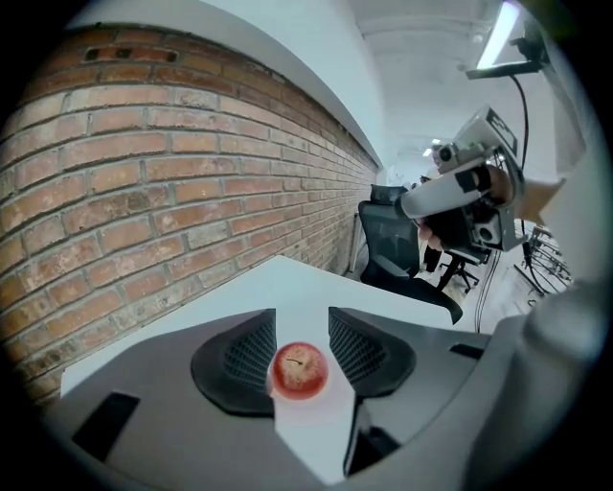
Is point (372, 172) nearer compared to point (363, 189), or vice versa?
point (363, 189)

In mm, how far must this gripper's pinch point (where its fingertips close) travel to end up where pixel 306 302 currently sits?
252

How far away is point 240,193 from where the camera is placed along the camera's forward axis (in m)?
0.38

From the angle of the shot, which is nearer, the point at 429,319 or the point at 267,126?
the point at 429,319

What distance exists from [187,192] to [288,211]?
1.226 ft

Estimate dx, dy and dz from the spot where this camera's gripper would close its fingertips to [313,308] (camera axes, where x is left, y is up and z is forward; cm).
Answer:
(-1.3, -10.8, 21.6)

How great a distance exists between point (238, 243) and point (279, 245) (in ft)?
0.62

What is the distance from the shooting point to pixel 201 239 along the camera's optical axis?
316 mm

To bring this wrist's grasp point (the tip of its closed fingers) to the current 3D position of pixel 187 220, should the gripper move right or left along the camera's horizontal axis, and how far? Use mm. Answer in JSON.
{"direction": "left", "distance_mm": 280}

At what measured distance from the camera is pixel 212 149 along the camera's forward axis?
11.09 inches

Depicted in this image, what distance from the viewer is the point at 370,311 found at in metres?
0.30

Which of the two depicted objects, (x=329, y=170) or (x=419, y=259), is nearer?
(x=329, y=170)

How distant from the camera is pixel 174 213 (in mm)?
251

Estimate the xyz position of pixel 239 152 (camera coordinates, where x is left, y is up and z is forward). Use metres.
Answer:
(0.182, 0.248, 0.347)

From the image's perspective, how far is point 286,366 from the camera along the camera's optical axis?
0.14 meters

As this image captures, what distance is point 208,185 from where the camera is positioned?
0.991 feet

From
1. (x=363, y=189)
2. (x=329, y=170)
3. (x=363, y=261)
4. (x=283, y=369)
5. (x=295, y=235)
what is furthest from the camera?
(x=363, y=261)

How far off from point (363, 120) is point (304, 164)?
688mm

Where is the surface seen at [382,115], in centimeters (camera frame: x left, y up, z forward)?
(-112.6, 182.0, 153.3)

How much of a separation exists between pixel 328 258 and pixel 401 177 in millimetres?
3317

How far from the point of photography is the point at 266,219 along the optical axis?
0.49 m

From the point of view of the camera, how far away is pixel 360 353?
0.06 m

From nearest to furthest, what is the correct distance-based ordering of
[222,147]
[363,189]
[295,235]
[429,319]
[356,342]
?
[356,342] → [429,319] → [222,147] → [295,235] → [363,189]

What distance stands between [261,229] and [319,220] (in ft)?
1.37

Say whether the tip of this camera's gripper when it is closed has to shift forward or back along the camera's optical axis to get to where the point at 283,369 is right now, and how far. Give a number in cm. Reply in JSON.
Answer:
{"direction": "forward", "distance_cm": 2.7}

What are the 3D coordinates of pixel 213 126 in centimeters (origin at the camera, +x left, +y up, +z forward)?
(22.6, 28.4, 26.2)

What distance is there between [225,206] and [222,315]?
0.910 ft
